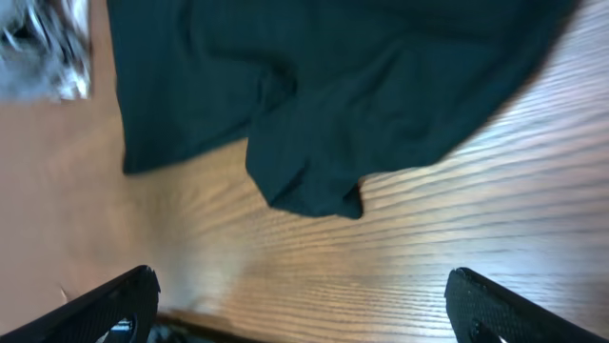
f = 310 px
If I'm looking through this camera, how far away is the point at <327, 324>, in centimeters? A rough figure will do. 32
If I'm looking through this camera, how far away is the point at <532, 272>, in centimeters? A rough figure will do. 21
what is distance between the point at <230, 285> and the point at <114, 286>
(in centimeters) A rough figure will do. 36
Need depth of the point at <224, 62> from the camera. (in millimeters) 357
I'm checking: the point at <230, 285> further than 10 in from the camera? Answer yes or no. Yes
